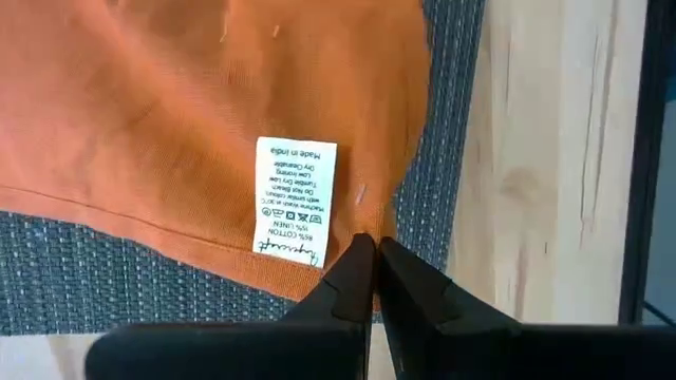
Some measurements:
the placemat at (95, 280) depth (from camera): 0.183 m
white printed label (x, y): (295, 197)
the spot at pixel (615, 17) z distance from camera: 0.196 m
